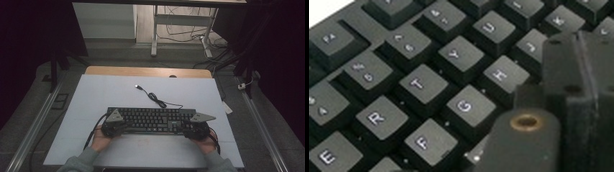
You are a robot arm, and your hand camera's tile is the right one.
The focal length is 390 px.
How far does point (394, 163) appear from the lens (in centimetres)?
13.1

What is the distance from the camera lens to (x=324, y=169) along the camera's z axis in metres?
0.132

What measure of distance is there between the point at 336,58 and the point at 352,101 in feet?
0.068

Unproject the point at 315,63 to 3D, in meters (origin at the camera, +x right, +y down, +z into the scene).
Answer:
(-0.053, -0.008, 0.160)

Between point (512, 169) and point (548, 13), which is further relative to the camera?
point (548, 13)

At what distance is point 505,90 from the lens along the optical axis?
0.144 m

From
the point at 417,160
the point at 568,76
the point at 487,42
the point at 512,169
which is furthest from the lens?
the point at 487,42

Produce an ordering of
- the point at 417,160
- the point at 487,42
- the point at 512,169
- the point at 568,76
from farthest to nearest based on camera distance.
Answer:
the point at 487,42, the point at 417,160, the point at 568,76, the point at 512,169

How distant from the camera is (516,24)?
167 millimetres

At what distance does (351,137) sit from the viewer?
0.463 feet

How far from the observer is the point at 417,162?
134mm

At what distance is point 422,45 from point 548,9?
56mm

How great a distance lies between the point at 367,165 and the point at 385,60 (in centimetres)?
4.3

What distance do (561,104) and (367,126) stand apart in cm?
7.6

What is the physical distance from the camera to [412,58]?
0.154 metres

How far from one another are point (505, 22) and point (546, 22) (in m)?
0.017

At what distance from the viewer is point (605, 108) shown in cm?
8.4

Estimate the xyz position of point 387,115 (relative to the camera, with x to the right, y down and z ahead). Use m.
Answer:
(-0.024, 0.010, 0.142)

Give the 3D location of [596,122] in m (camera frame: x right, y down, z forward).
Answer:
(0.031, 0.008, 0.085)

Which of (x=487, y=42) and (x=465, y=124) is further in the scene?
(x=487, y=42)

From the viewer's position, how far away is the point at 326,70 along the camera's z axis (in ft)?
0.520

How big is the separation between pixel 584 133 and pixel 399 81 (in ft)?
0.281

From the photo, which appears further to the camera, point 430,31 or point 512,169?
point 430,31
